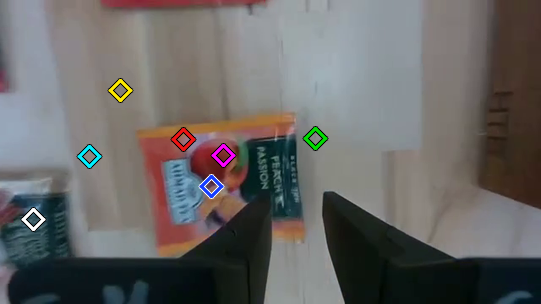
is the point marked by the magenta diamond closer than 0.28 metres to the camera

yes

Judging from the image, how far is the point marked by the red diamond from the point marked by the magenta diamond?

0.021 metres

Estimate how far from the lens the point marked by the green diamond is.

0.137 metres

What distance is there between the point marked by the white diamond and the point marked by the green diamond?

0.145 metres

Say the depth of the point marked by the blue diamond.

0.137 metres

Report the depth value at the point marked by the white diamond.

0.134 metres

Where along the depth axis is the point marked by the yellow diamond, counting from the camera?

0.130 metres

